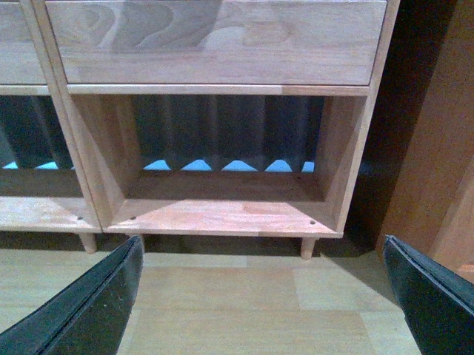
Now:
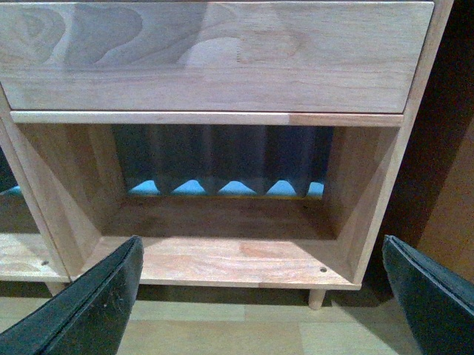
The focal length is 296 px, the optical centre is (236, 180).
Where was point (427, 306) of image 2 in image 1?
on the gripper
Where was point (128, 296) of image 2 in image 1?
on the gripper
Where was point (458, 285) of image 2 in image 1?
on the gripper
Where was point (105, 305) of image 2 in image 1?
on the gripper
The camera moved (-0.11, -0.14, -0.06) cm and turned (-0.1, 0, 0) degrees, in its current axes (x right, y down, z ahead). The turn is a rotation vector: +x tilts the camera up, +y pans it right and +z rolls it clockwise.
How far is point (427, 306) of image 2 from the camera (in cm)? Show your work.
In image 1: it moves with the camera, so can't triangulate
Depth ≈ 8.1 cm
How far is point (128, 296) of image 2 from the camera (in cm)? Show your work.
In image 1: it moves with the camera, so can't triangulate
Depth ≈ 8.9 cm
